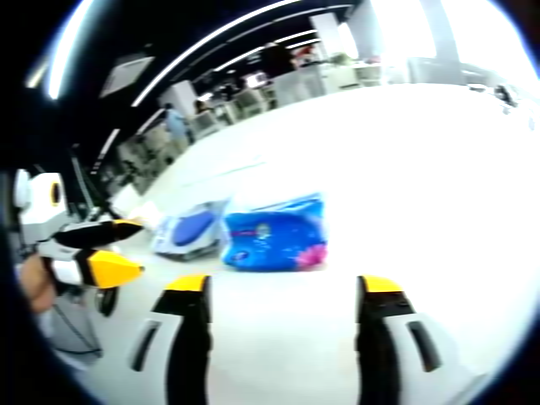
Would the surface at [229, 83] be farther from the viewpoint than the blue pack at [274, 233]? Yes
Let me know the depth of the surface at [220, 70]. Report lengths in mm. Its depth is about 2683 mm.
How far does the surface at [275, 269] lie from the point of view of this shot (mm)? The camera is 190 mm from the surface at [275, 269].
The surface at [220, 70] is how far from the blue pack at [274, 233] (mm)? Just about 3708 mm.
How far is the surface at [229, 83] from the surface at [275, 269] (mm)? Best guess: 3661 mm.
